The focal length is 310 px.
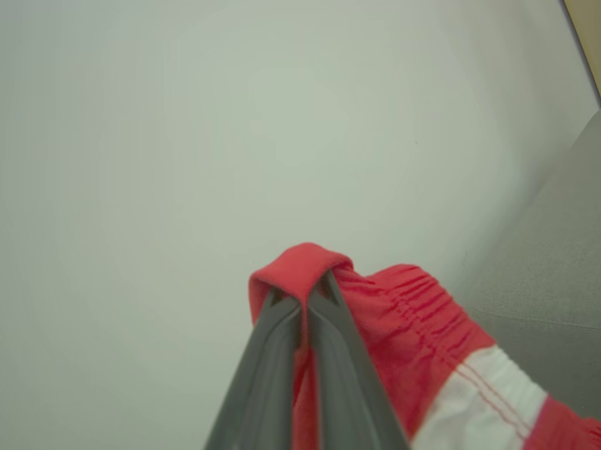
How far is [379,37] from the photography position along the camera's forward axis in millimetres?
874

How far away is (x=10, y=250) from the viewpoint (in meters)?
0.510

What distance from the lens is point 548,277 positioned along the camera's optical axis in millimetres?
498

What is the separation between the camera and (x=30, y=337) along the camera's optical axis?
50.8 cm

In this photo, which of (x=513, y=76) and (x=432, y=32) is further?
(x=513, y=76)

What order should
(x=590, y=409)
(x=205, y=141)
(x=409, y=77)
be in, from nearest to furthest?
1. (x=590, y=409)
2. (x=205, y=141)
3. (x=409, y=77)

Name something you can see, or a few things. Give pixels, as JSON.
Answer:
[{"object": "red shorts", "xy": [409, 318]}]

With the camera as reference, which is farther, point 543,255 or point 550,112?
point 550,112

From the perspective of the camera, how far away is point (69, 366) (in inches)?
20.69

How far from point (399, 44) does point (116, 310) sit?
1.007 meters

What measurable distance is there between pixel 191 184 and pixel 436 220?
0.708m

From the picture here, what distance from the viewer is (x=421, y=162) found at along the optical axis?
91.0cm

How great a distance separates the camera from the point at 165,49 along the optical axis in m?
0.633

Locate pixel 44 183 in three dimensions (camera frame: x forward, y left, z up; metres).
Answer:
(0.539, 0.455, 0.074)

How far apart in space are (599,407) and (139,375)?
0.781 metres

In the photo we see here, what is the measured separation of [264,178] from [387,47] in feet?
1.837

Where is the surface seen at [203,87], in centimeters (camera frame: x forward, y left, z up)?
(66.1, 20.6, 29.5)

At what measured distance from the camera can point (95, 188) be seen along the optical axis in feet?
1.867
